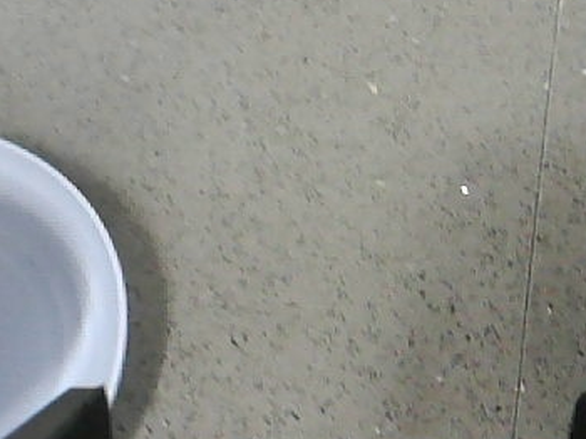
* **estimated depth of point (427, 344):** 35.6 centimetres.
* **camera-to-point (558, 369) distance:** 34.8 centimetres.
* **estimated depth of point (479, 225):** 39.0 centimetres.
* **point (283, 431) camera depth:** 33.6 centimetres.
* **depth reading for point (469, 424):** 33.5 centimetres.
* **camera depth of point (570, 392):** 34.2 centimetres.
